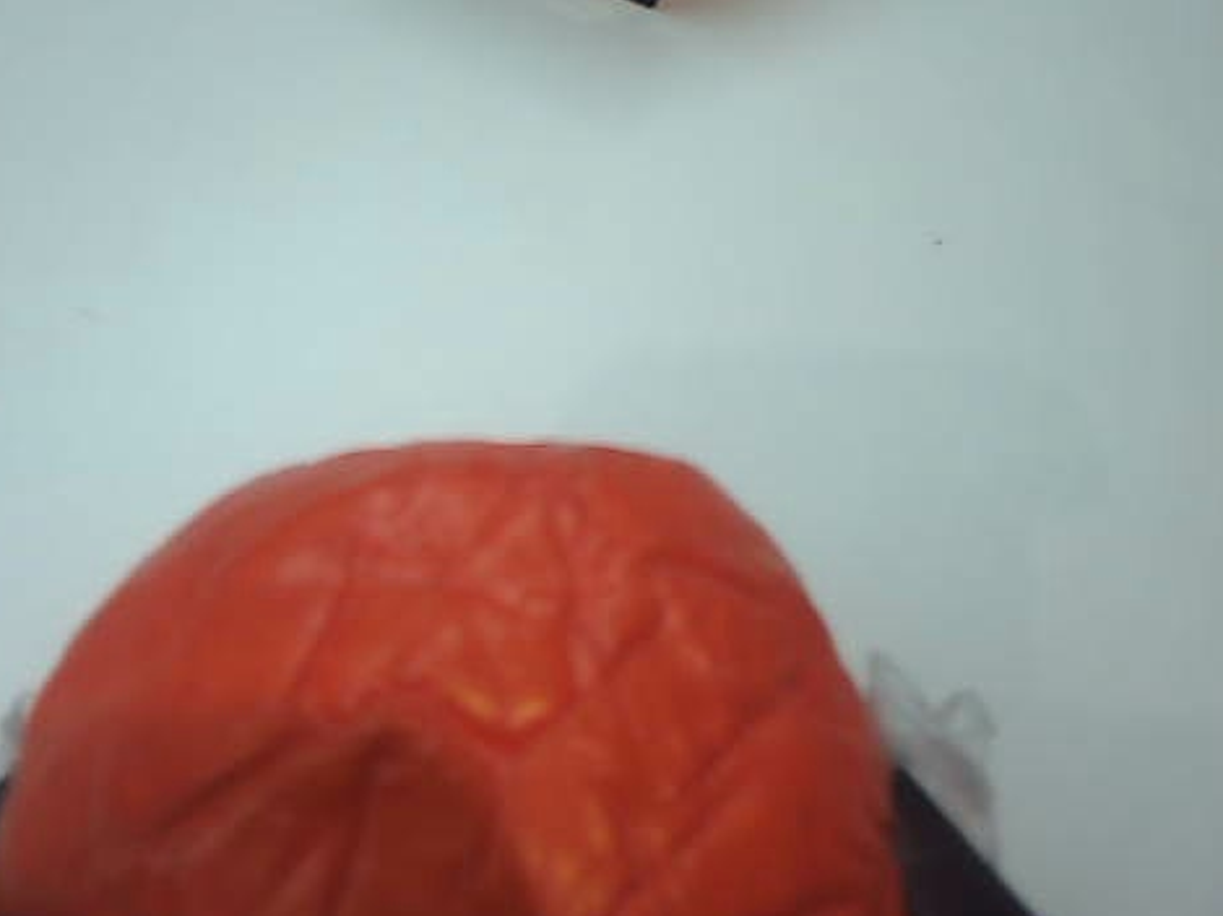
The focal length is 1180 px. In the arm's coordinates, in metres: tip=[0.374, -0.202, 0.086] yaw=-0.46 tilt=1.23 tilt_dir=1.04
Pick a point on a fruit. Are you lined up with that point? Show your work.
Fruit: at (446, 615)
Spot straight below the gripper: (453, 804)
Error right in the image ≈ -0.004 m
Error up in the image ≈ 0.005 m
Image right, in the arm's axes = (cos(yaw), sin(yaw)) = (cos(-0.46), sin(-0.46)) = (0.896, -0.444)
Image up, in the arm's axes = (-sin(yaw), cos(yaw)) = (0.444, 0.896)
Move = error right × image right + error up × image up = -0.004 × (0.896, -0.444) + 0.005 × (0.444, 0.896) = (-0.001, 0.006) m
Goal = tip + move = (0.374, -0.202) + (-0.001, 0.006) = (0.373, -0.196) m
Distance to move = √((-0.001)² + 0.006²) = 0.006 m
Lined up (within 0.02 m)? 0.006 < 0.02, so yes
